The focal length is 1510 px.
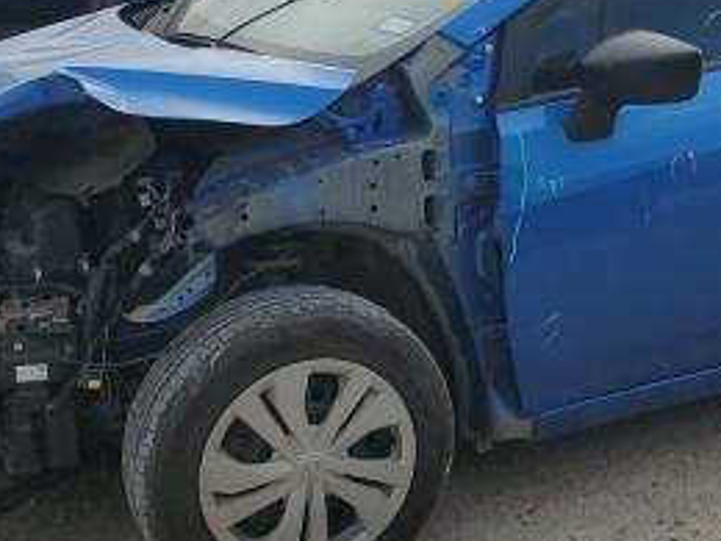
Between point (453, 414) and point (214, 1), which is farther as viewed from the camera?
point (214, 1)

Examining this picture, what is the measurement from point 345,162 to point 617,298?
692 mm

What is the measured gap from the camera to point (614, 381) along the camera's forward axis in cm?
350

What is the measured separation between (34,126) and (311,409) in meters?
0.90

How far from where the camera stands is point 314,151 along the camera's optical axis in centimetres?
329

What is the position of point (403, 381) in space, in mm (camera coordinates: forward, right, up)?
(3231, 93, -234)

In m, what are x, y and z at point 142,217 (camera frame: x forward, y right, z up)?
(3.34, -0.46, 0.11)

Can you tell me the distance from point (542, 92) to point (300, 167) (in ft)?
1.84

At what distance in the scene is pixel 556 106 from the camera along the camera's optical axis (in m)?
3.33

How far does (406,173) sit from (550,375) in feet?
1.89

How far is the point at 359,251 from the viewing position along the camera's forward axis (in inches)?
135

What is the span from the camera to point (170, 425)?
3081 mm

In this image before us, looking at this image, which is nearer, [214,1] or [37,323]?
[37,323]

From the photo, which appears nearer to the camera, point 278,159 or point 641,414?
point 278,159

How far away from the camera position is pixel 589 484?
381 centimetres

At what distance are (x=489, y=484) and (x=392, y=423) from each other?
68 cm

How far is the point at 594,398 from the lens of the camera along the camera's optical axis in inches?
138

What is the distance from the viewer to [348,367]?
319 centimetres

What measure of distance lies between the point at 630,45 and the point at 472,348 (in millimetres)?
769

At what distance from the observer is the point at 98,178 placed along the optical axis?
3.34 metres

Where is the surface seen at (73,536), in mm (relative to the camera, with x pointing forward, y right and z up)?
(3702, -663, -622)
